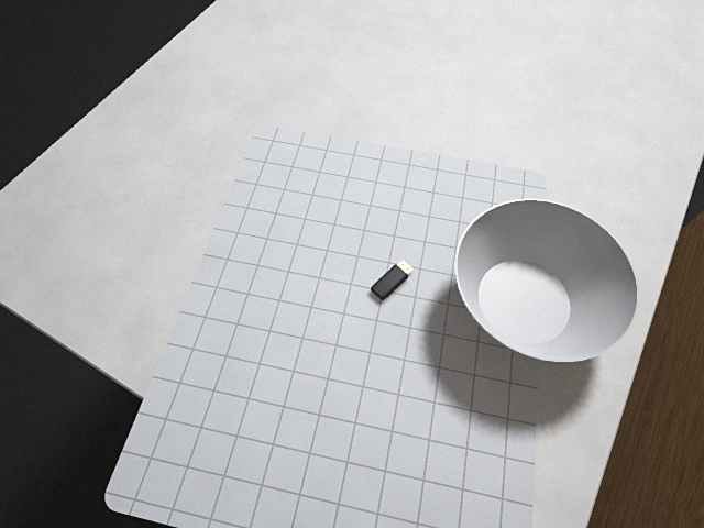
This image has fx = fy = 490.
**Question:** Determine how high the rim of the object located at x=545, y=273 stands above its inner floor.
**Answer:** About 0.059m.

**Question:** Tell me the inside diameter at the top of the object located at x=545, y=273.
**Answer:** About 0.154m.

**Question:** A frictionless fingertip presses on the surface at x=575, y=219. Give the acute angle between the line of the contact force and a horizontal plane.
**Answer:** About 20 deg.

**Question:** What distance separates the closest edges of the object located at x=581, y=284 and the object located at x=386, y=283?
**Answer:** About 0.054m.

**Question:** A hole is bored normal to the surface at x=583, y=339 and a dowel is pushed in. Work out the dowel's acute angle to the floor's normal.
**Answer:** About 59 deg.

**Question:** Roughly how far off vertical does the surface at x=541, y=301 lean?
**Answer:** About 90 deg.

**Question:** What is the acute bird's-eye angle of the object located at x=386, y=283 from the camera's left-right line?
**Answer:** About 45 deg.

